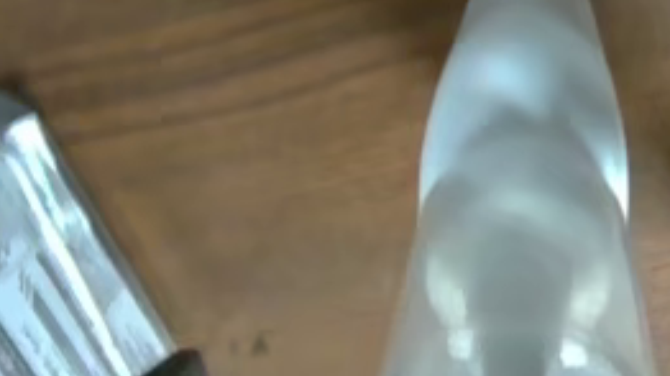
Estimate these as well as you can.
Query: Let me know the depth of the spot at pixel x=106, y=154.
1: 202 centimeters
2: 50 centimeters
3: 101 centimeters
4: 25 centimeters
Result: 4
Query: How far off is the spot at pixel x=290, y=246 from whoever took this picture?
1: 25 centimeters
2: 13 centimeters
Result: 1
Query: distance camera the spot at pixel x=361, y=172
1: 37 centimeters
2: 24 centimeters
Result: 2
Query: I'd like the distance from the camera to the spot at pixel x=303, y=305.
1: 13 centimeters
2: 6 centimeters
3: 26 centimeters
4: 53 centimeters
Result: 3
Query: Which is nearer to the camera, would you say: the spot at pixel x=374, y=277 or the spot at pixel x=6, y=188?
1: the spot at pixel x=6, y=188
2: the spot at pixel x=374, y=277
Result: 1
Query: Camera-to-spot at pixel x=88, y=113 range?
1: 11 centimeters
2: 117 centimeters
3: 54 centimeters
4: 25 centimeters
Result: 4
